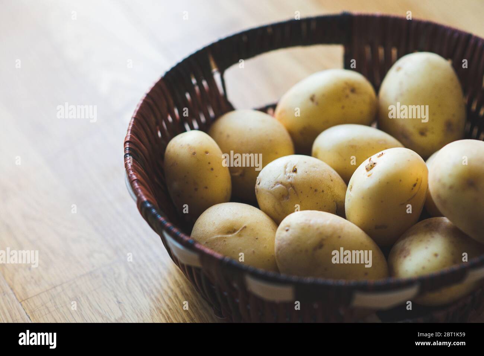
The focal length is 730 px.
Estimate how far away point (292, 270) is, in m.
0.46
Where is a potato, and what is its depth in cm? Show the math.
Pixel: (327, 248)
Edge pixels: (275, 234), (385, 263)
Span in pixels = √((385 − 275)² + (263 − 234)²) = 114 px
True span ≈ 7.2 cm
Depth = focal length × true span / span in pixels = 730 × 7.2 / 114 = 46.1 cm
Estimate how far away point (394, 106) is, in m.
0.58
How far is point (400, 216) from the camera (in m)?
0.49
